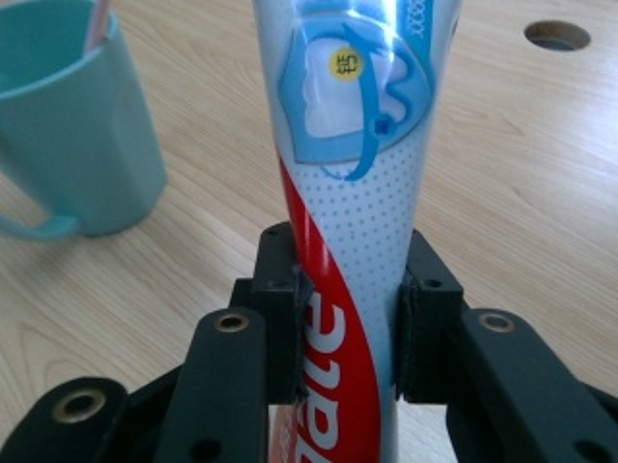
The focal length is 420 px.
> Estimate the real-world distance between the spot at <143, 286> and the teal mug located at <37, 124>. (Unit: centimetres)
9.3 centimeters
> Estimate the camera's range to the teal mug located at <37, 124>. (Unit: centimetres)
16.9 centimeters
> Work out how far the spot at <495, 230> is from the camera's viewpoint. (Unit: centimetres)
23.2 centimeters
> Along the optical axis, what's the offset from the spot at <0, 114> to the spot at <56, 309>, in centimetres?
5.4 centimeters
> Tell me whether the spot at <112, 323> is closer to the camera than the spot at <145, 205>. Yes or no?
yes
